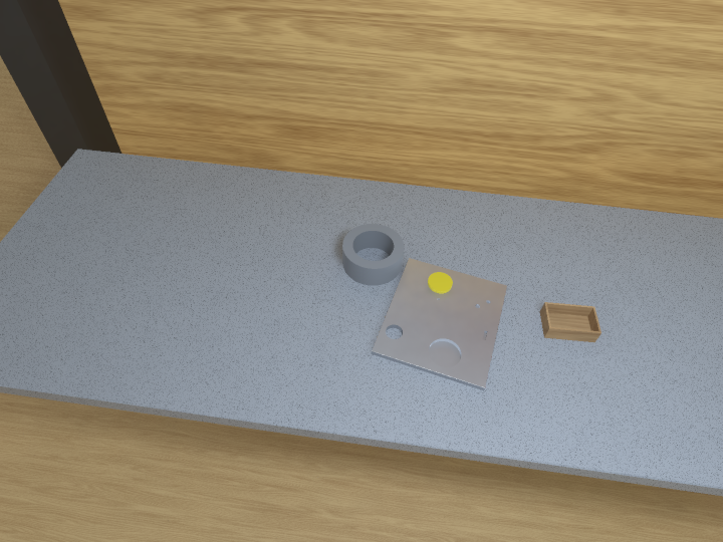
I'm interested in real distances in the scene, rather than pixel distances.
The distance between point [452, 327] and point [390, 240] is 20 centimeters.
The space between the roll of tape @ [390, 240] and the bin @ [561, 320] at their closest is 26 centimeters.
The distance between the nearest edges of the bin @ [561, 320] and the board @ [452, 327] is 7 centimeters.
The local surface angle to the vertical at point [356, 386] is 90 deg.
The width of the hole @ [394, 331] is 3 centimeters.
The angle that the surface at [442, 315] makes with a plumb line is 90 deg.
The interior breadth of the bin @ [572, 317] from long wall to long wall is 5 centimeters.
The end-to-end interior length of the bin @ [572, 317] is 8 centimeters.
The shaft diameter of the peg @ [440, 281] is 4 centimeters.
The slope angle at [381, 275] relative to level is 90 deg.
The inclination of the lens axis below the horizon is 50 deg.
